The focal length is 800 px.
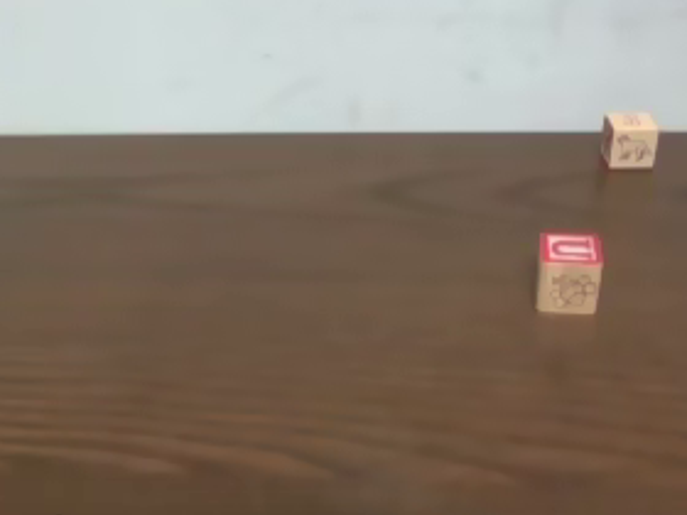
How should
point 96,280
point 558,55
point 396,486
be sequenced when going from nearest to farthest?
1. point 396,486
2. point 96,280
3. point 558,55

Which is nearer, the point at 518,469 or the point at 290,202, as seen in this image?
the point at 518,469

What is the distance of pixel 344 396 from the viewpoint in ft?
1.18

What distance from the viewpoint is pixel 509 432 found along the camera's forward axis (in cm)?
33.3

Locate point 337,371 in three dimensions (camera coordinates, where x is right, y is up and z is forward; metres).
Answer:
(-0.003, -0.054, 0.373)

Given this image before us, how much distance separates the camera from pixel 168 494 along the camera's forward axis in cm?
31.4

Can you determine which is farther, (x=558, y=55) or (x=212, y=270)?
(x=558, y=55)

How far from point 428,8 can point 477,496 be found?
1.206ft

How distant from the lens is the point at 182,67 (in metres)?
0.60

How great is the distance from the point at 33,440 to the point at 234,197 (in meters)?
0.23

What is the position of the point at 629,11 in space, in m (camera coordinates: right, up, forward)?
(0.195, 0.168, 0.545)

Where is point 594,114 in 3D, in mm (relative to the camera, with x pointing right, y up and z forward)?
(184, 104, 583)

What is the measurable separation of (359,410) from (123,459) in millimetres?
102

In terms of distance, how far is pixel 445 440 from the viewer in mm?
331

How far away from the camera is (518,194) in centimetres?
51.3

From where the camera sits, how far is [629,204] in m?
0.50

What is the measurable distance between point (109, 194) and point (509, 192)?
266 millimetres

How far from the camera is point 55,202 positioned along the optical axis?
1.773 ft

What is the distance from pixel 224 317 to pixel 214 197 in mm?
138

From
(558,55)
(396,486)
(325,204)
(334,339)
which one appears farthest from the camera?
(558,55)

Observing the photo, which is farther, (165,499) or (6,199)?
(6,199)

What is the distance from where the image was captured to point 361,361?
14.91 inches

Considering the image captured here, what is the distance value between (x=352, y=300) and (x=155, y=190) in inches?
7.65
